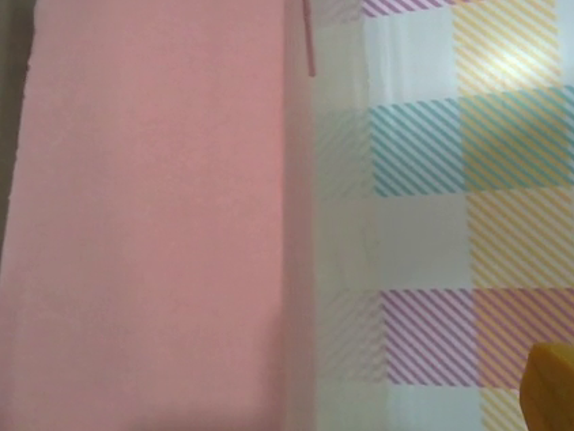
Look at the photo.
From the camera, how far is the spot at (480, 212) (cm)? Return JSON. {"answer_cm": 47.4}
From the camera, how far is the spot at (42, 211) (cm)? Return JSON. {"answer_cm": 7.6}
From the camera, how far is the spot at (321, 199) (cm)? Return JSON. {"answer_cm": 32.4}
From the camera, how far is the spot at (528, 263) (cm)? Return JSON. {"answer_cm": 46.3}
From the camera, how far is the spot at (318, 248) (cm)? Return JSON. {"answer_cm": 31.5}
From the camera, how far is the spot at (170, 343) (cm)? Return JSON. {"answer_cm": 7.3}
